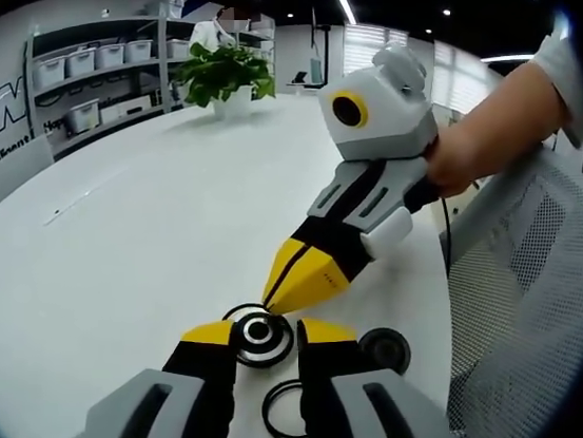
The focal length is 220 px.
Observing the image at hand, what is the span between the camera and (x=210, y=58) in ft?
1.913

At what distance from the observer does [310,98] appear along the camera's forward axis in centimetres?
145.4

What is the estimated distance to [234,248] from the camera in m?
0.219

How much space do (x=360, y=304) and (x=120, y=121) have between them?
2393mm

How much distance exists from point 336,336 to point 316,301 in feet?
0.114

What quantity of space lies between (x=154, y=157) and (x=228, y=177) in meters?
0.243

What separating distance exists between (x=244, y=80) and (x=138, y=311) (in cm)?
72.9

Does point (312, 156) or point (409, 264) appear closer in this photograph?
point (409, 264)

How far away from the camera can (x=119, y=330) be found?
0.415ft

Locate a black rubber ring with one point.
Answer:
(231,311)

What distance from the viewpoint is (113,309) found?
14.0 cm

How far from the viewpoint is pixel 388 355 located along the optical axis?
0.386ft

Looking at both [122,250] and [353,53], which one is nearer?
[122,250]

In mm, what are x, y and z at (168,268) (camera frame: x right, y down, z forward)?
(-119, 48, 189)

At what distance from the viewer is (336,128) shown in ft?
0.504

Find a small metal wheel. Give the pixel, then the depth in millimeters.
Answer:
(258, 338), 127 millimeters

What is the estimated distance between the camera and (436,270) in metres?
0.205

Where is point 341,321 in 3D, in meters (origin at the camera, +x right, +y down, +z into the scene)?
(0.040, 0.080, 0.160)

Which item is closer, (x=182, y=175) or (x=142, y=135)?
(x=182, y=175)
